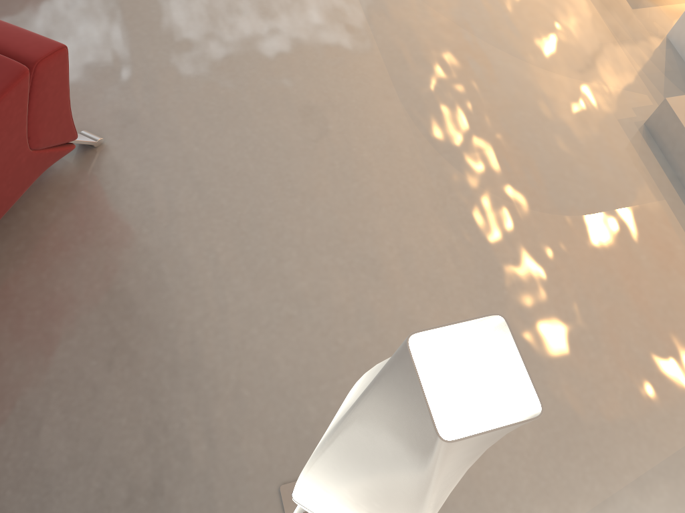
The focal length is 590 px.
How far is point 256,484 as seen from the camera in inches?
85.3

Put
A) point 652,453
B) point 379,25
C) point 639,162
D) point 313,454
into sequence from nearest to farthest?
point 313,454, point 652,453, point 639,162, point 379,25

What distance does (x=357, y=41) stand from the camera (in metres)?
3.28

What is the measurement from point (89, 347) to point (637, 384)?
7.41 ft

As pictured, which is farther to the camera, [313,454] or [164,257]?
[164,257]

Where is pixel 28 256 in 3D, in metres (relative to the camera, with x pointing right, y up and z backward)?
(-1.32, 0.00, -2.48)

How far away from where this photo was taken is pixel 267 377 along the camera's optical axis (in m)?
2.36

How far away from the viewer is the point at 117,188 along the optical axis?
2.68 meters

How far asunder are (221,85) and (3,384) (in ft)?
5.58

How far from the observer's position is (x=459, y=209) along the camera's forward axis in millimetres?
2831

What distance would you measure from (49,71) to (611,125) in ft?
8.90

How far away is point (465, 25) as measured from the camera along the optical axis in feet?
11.3

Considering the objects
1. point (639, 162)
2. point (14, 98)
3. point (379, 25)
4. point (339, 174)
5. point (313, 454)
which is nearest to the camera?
point (313, 454)

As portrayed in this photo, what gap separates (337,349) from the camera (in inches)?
96.1

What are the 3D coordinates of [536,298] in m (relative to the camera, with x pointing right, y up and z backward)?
(0.87, -0.19, -2.65)

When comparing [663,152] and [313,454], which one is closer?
[313,454]

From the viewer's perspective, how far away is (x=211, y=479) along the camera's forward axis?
7.08ft

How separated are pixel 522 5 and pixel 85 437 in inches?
130

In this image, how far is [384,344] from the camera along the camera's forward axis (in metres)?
2.47

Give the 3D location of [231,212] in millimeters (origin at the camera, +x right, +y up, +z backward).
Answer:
(-502, 199, -2688)

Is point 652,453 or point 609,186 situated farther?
point 609,186

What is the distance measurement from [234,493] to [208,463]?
147 millimetres
